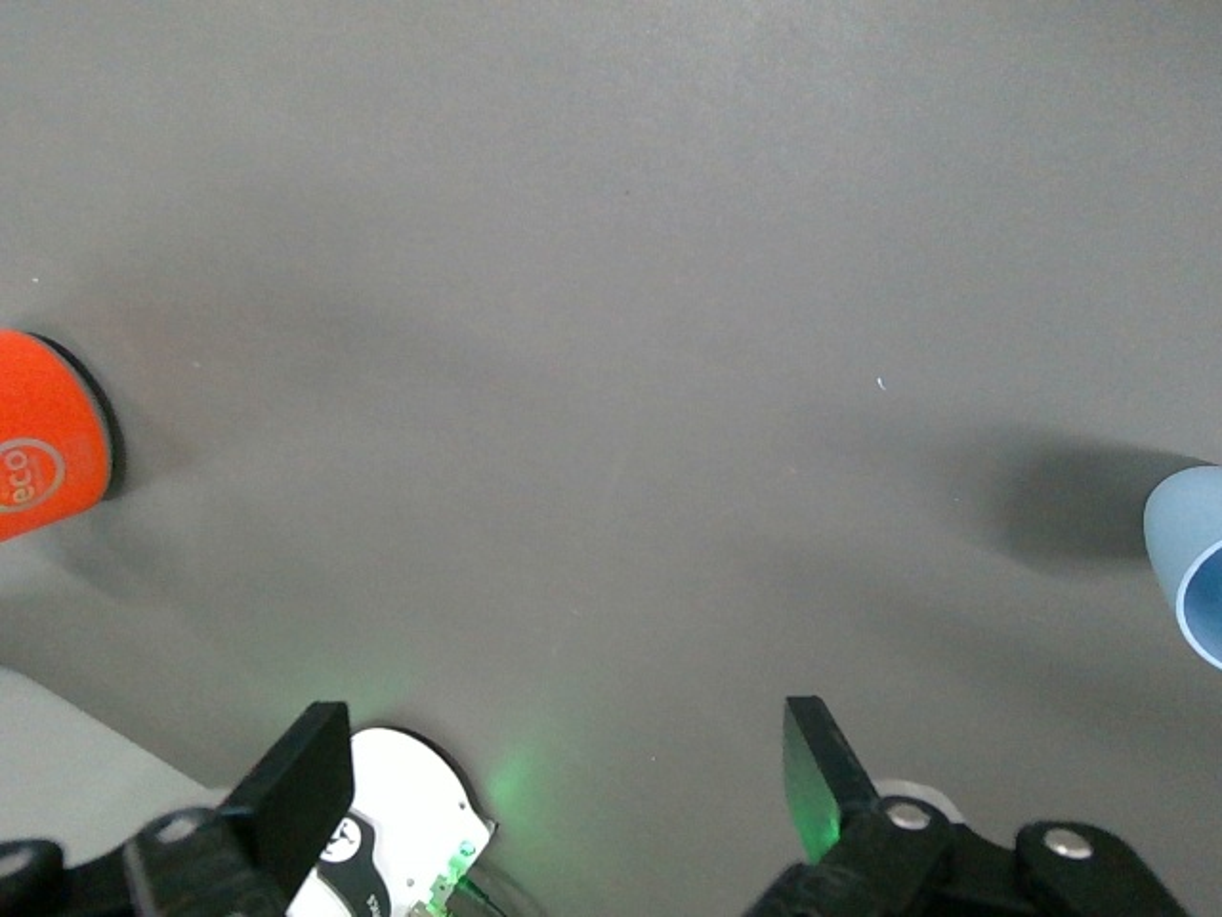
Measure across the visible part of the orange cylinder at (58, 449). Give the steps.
Physical size ≈ 16.0 cm
Edges: (58, 344), (58, 520)
Size in pixels = 520 - 344 = 176 px
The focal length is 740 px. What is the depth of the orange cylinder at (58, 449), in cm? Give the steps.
Distance = focal length * physical size / size in pixels = 740 * 16.0 / 176 = 67.3 cm
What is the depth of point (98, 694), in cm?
81.7
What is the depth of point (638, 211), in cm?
45.0
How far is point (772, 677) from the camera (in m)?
0.499
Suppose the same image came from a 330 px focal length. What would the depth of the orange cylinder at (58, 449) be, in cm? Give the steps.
Distance = focal length * physical size / size in pixels = 330 * 16.0 / 176 = 30.0 cm
